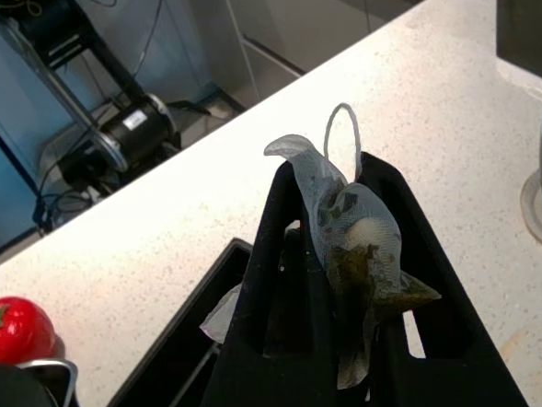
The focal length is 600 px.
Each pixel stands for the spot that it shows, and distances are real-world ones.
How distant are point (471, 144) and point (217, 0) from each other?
3.575 feet

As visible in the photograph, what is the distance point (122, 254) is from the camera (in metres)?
0.63

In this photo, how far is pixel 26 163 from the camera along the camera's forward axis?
1.81 metres

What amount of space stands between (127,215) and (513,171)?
15.90 inches

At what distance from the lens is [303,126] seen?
2.255 ft

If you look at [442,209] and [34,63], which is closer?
[442,209]

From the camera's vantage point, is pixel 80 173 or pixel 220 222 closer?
pixel 220 222

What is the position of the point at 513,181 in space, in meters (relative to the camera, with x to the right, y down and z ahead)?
(0.233, -0.020, 0.564)

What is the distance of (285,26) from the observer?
4.311 ft

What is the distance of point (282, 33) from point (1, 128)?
34.70 inches

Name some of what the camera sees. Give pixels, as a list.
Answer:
- tea bag (354, 243)

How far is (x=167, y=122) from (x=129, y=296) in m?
0.93

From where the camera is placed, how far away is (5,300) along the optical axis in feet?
1.79

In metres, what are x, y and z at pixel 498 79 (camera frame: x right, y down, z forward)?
(0.254, -0.137, 0.660)

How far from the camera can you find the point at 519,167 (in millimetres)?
573

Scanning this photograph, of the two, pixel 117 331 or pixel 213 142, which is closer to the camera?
pixel 117 331

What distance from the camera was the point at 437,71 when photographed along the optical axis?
0.69 m

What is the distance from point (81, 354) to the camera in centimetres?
55.9
